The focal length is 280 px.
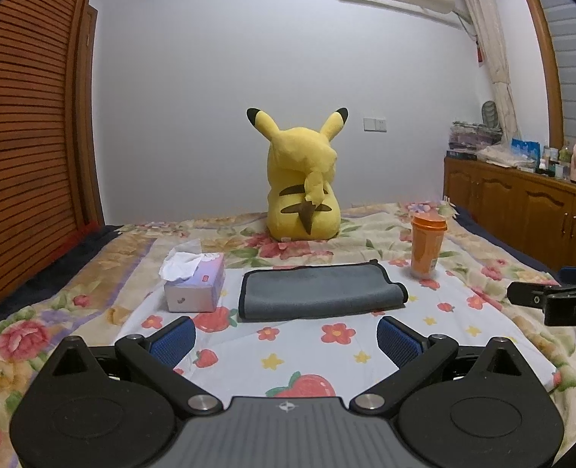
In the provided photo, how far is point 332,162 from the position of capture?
81.4cm

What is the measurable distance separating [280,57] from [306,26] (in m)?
0.308

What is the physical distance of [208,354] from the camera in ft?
1.191

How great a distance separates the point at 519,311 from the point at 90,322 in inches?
33.50

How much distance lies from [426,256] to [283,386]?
1.351 feet

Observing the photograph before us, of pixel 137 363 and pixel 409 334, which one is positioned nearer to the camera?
pixel 137 363

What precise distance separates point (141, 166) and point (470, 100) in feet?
8.198

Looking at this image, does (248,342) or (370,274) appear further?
(370,274)

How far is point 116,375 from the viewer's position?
80 millimetres

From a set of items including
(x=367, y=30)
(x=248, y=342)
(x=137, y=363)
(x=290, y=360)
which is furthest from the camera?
(x=367, y=30)

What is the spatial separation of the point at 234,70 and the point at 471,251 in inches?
65.01

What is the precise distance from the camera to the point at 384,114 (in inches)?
68.79

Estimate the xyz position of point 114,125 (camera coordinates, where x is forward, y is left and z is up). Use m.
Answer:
(1.581, 1.192, 0.773)

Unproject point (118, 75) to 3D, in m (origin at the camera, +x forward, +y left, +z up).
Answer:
(1.469, 1.168, 1.127)

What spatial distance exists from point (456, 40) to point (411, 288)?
224.3 cm

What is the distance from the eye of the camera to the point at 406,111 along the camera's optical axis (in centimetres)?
174.6

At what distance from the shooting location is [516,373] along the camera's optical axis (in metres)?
0.059

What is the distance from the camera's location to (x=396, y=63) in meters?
1.633

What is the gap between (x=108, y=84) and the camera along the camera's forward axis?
1.478 meters

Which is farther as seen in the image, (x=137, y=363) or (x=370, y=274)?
(x=370, y=274)

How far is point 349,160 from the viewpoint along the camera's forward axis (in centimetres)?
183.6

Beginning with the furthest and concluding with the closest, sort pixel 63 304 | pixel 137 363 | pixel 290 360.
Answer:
pixel 63 304, pixel 290 360, pixel 137 363

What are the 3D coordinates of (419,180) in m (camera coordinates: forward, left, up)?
(1.914, -0.973, 0.408)
